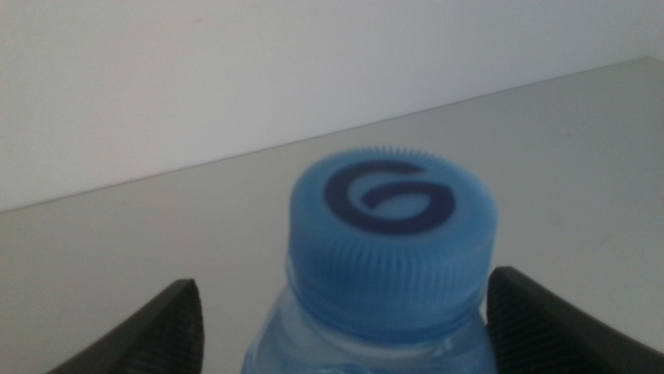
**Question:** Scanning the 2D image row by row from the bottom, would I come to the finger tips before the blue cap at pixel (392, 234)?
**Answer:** Yes.

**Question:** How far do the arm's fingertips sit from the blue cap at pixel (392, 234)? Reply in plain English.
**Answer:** 20.1 centimetres.

